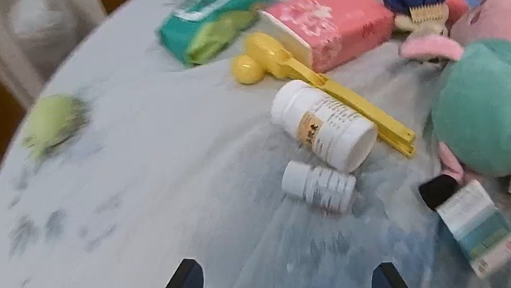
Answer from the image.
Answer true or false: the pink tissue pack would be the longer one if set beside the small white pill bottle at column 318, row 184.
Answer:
True.
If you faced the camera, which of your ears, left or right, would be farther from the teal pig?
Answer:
Right.
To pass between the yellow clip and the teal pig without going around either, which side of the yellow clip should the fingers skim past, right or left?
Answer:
Right.
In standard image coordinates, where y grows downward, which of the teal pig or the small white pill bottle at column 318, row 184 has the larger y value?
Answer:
The small white pill bottle.
